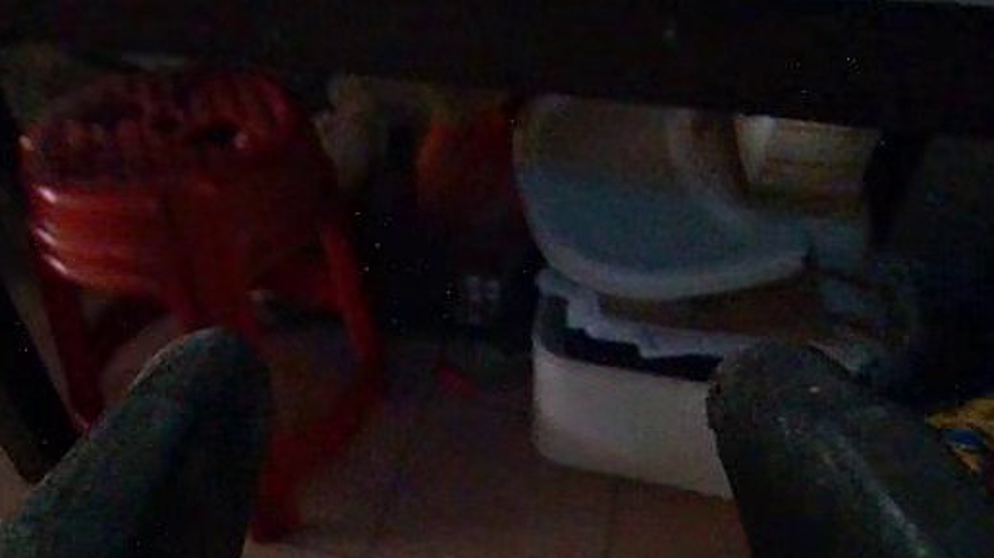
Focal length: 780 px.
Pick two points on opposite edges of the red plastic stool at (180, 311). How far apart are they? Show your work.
True size ≈ 33.8 cm
Edges: (56, 342), (356, 268)
Size in the image = √((356 − 56)² + (342 − 268)²) = 309 px
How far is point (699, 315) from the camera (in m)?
0.79
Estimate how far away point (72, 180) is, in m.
0.68
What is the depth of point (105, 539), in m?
0.06
